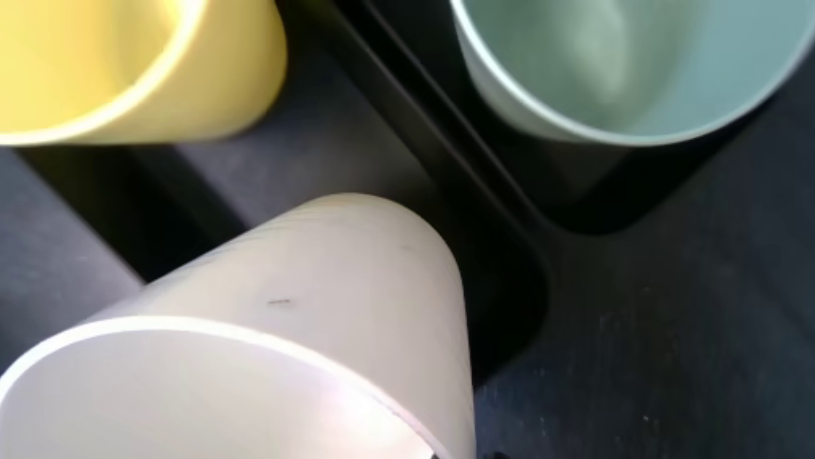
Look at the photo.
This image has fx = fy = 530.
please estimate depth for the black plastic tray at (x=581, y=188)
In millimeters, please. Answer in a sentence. From the viewpoint of this photo, the black plastic tray at (x=581, y=188) is 179 mm away.
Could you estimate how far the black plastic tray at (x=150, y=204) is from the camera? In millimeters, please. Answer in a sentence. Relative to the camera, the black plastic tray at (x=150, y=204) sits at a depth of 168 mm.
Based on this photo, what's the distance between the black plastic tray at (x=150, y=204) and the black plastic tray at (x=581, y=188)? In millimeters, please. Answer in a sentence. The straight-line distance between the black plastic tray at (x=150, y=204) and the black plastic tray at (x=581, y=188) is 142 mm.
